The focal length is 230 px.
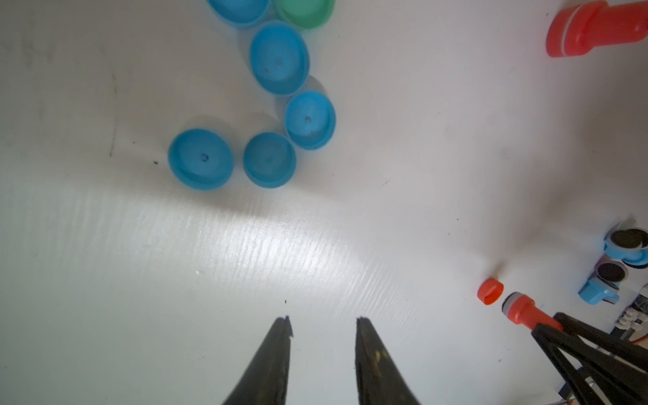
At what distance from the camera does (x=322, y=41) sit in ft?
0.348

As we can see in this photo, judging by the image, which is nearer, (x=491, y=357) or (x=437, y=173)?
(x=437, y=173)

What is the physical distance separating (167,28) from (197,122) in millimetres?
33

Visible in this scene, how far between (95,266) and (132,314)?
0.105 ft

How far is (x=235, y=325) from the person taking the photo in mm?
146

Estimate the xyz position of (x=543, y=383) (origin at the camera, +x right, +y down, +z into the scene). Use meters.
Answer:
(0.417, 0.324, 0.426)

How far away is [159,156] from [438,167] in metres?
0.162

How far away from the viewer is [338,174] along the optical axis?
0.436 ft

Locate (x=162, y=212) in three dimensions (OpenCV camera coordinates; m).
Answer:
(-0.077, 0.005, 0.109)

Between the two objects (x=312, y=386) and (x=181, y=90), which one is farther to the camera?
(x=312, y=386)

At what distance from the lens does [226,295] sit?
136 mm

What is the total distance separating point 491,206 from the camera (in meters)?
0.189

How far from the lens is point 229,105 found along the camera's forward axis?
0.338 ft

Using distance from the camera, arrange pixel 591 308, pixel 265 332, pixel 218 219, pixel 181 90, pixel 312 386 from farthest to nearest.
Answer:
pixel 591 308 → pixel 312 386 → pixel 265 332 → pixel 218 219 → pixel 181 90

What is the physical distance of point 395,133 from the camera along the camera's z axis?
0.136 m

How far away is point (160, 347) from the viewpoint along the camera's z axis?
13.4cm

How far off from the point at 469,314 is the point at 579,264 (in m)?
0.184

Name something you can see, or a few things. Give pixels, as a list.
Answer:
- green cap [304, 10]
- capped red stamp [593, 28]
